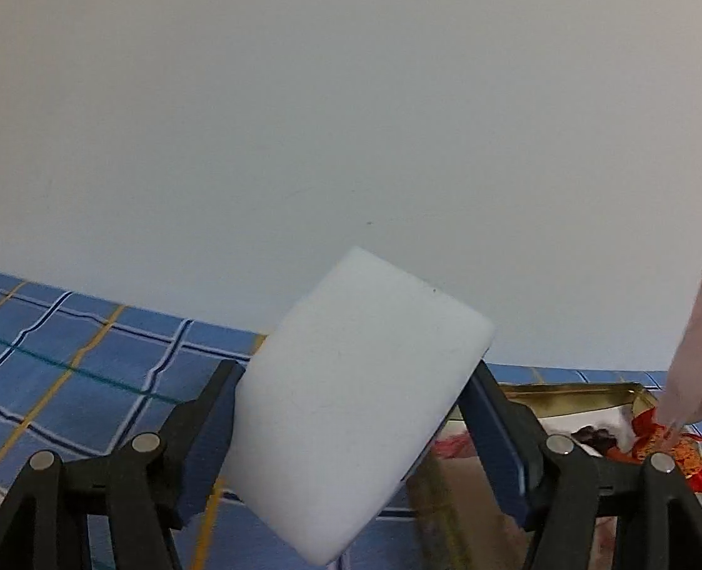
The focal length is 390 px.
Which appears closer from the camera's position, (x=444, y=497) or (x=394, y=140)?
(x=444, y=497)

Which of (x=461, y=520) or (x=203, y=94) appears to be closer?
(x=461, y=520)

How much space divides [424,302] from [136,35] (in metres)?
0.380

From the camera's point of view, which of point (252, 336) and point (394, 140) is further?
point (252, 336)

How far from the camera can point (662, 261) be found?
411 millimetres

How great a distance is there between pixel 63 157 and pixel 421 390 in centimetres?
43.6

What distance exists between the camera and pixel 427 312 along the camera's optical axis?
113 mm

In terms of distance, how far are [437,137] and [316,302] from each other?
28.1 centimetres

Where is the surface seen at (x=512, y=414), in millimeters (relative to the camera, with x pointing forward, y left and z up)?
(88, -41, -33)

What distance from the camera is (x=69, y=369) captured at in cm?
28.0

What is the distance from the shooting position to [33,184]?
1.076ft

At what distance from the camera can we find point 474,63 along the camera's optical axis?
307 millimetres

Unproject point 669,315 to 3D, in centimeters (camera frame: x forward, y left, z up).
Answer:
(45.6, -51.0, -5.7)

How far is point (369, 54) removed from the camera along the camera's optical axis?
0.997 feet

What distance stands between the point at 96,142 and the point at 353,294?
1.206 feet

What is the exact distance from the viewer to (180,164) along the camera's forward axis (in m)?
0.339

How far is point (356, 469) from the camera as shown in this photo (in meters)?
0.097
